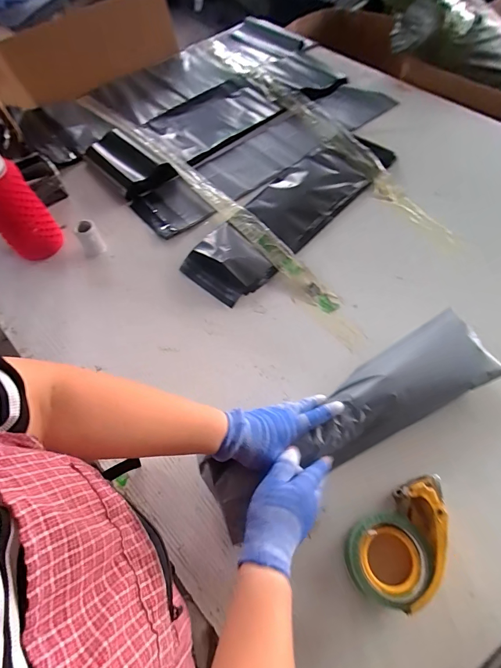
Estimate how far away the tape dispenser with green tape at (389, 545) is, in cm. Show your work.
Endpoints: (411, 479), (411, 614)
Real size ≈ 17.3 cm
Size in the image = 614 − 479 = 135 px
Focal length ≈ 350 px
Distance from the camera = focal length × real size ÷ size in the image = 350 × 17.3 ÷ 135 = 44.9 cm
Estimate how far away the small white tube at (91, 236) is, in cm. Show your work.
Endpoints: (80, 220), (98, 255)
Real size ≈ 8.0 cm
Size in the image = √((98 − 80)² + (255 − 220)²) = 39 px
Distance from the camera = focal length × real size ÷ size in the image = 350 × 8.0 ÷ 39 = 71.8 cm
